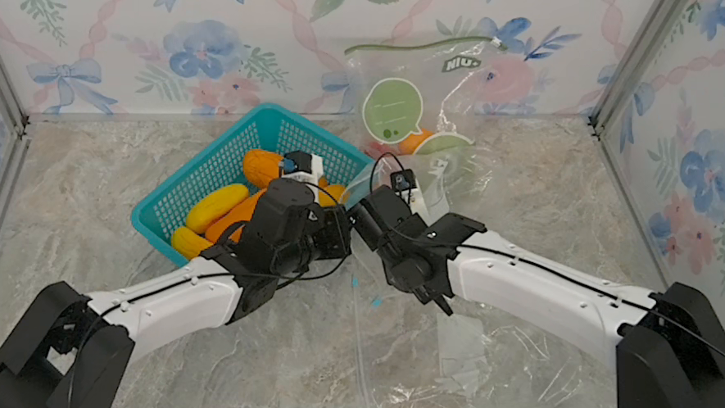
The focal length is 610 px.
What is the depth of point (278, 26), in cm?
110.0
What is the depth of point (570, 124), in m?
1.233
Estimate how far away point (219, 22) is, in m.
1.098
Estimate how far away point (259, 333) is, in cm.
94.9
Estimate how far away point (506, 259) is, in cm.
58.8
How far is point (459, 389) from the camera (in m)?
0.890
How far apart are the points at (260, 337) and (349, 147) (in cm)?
35.7
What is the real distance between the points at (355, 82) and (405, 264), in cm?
39.0
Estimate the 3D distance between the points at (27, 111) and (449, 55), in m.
0.838
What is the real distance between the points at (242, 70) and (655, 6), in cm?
73.7
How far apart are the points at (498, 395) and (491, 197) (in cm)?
31.2
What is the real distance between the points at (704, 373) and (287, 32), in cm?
82.1
